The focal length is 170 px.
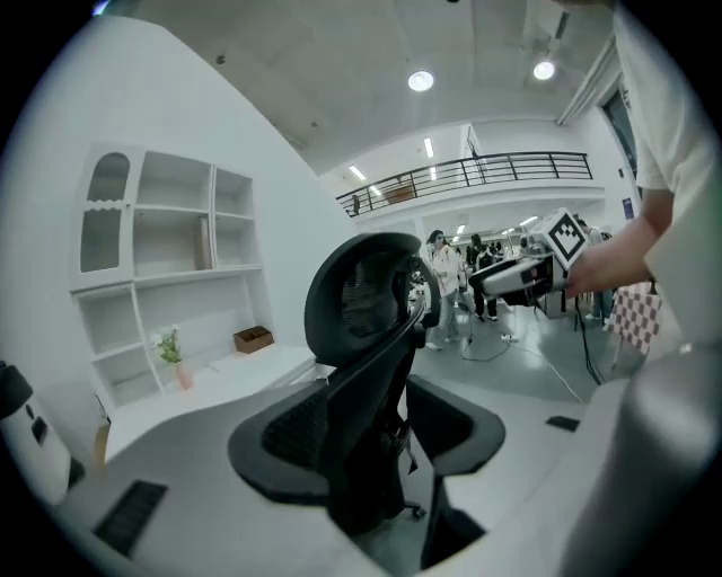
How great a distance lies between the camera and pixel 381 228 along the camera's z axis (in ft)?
14.95

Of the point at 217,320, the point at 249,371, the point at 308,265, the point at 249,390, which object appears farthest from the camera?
the point at 308,265

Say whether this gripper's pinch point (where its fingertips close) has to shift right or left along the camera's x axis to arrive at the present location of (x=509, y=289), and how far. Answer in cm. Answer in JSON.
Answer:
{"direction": "right", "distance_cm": 22.3}

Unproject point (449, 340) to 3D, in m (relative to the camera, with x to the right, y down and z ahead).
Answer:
(1.273, 0.780, 2.304)

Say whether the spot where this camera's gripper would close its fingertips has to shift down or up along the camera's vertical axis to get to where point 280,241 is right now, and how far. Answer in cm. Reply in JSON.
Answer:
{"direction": "up", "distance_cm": 43.2}

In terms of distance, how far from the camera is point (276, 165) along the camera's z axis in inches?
50.16

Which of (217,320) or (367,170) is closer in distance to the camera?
(217,320)

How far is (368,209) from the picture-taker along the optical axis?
5.28 meters

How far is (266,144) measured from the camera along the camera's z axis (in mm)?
1155

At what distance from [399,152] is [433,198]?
3.36 m

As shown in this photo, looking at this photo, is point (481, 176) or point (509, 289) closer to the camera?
point (509, 289)

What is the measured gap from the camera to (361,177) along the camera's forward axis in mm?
6646

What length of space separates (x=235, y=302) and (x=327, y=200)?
1787mm

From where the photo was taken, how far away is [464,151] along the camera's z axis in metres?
4.91

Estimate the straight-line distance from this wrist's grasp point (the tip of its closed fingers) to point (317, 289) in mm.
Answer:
124

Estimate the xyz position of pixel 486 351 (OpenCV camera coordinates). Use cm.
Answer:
(152.6, 77.8, 176.8)

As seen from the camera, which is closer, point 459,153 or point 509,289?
point 509,289

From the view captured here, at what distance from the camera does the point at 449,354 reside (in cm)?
193.3

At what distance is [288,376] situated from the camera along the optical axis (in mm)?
661

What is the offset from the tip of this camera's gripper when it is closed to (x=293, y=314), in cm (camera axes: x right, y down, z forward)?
(-59.5, 17.2, 126.0)

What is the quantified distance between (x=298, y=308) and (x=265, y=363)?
71.9 centimetres

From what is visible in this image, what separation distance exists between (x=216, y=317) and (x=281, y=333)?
0.44 metres

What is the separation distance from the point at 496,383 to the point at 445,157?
7.91m

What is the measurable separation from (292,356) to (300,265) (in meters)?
0.91

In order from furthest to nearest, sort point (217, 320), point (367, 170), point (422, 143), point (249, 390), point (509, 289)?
point (367, 170)
point (422, 143)
point (217, 320)
point (249, 390)
point (509, 289)

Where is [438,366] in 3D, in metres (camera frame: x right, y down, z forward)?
(0.844, 0.888, 1.731)

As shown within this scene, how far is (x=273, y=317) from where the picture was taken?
1.04 metres
